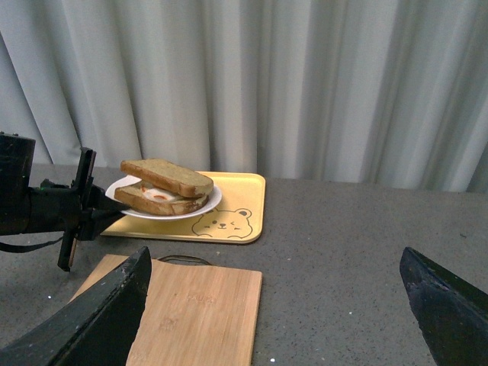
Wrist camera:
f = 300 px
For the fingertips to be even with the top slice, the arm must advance 0.38 metres.
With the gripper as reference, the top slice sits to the left.
